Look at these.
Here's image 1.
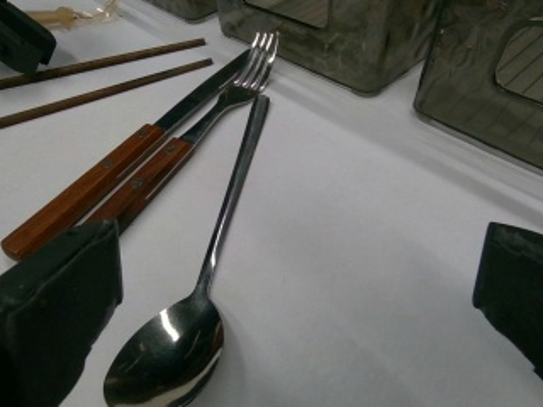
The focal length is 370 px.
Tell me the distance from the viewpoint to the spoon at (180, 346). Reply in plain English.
The depth is 4.7 in.
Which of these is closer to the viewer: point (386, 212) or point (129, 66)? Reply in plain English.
Point (386, 212) is closer to the camera.
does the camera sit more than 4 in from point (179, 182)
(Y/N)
Y
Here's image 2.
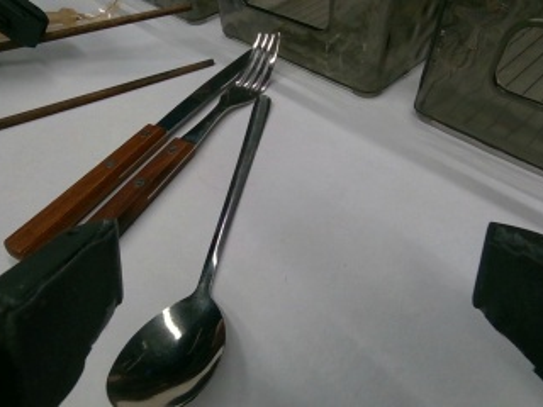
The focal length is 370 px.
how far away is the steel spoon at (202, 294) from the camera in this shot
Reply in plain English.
Its depth is about 5.8 in.
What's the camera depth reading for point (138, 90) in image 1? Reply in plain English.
About 9.9 in.
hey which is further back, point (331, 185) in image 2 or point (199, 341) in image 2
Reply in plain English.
Probably point (331, 185) in image 2.
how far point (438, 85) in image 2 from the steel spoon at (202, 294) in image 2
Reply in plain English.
Best guess: 6.1 in.
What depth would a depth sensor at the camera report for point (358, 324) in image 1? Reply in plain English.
That's 5.3 in.
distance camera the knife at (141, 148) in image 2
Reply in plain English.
7.7 in from the camera.
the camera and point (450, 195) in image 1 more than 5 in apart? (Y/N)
Y
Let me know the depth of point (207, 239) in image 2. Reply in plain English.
The camera is 6.5 in from point (207, 239) in image 2.
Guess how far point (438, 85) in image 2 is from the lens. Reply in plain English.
Approximately 7.5 in.
